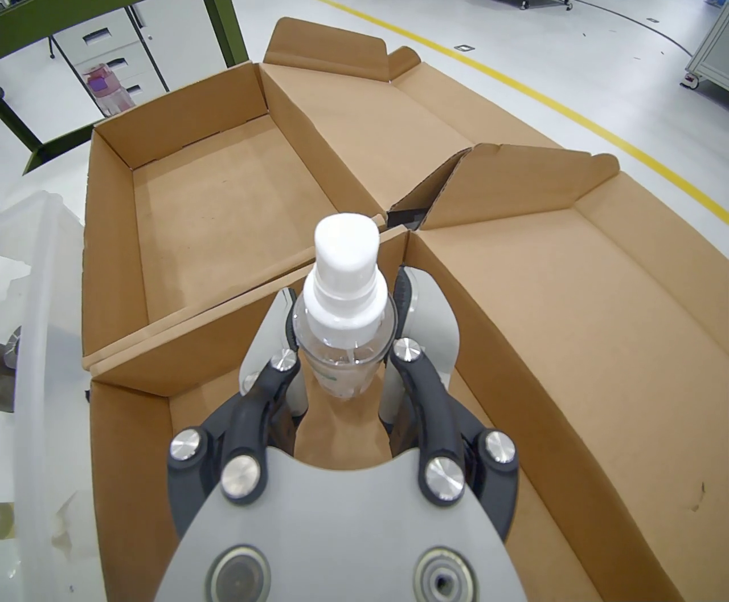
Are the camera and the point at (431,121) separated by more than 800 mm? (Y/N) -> N.
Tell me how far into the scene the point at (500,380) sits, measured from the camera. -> 154 mm.
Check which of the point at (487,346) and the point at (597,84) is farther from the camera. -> The point at (597,84).
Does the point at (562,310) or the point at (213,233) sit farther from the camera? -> The point at (213,233).
